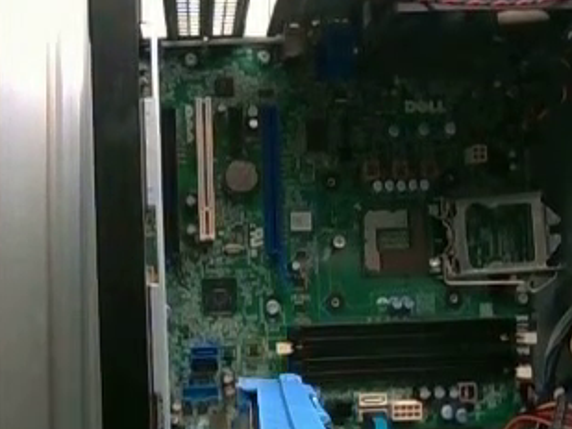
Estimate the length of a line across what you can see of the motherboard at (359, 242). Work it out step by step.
Actual size ≈ 20.7 cm
Endpoints: (352, 77), (367, 414)
Size in pixels = √((367 − 352)² + (414 − 77)²) = 337 px
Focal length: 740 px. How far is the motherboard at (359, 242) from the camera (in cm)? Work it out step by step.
Depth = focal length × actual size ÷ size in pixels = 740 × 20.7 ÷ 337 = 45.5 cm
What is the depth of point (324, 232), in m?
0.45
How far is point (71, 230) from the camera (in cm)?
46.1
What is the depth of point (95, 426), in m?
0.46
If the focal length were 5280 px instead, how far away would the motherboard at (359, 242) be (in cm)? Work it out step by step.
Depth = focal length × actual size ÷ size in pixels = 5280 × 20.7 ÷ 337 = 324.3 cm
